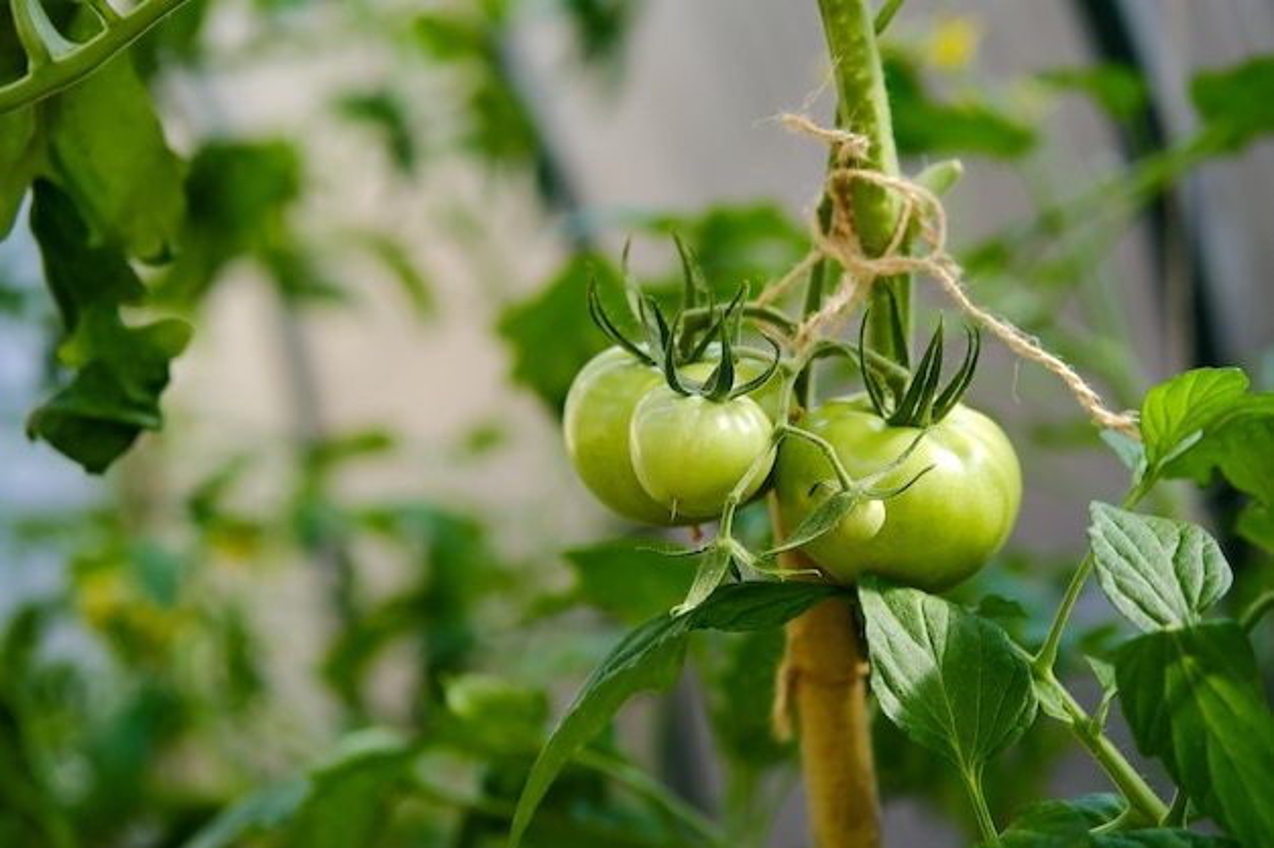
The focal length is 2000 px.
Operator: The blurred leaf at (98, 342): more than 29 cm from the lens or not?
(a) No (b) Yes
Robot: b
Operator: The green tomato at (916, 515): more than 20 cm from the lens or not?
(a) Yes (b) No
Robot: a
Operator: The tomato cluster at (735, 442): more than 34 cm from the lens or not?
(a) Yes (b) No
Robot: a
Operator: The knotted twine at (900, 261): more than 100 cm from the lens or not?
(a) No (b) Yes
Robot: a
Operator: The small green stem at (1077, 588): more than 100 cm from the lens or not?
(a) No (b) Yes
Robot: a
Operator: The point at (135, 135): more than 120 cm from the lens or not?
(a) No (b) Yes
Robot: a
